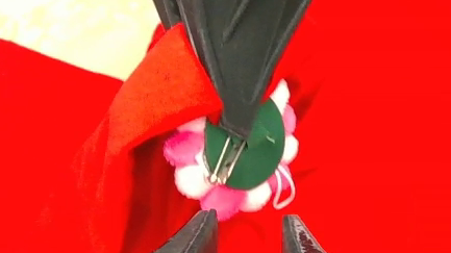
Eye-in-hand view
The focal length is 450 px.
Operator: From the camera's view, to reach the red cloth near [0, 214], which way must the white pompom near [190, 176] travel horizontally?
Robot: left
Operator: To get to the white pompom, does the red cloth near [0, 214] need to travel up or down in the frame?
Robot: up
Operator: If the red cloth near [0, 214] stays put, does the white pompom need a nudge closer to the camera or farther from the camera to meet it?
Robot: farther
